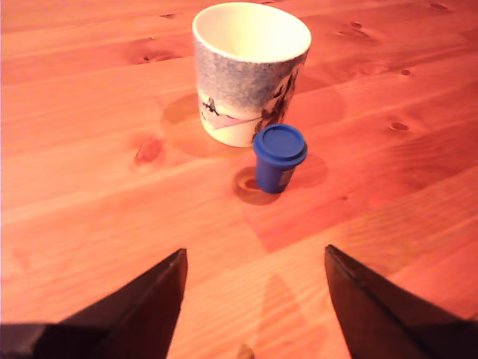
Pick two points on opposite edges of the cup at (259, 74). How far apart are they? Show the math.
True span ≈ 7.2 cm
Edge pixels: (196, 74), (296, 74)
Apparent span = 296 - 196 = 100 px
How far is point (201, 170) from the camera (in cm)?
25.7
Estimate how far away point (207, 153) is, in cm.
26.9
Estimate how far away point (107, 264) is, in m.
0.20
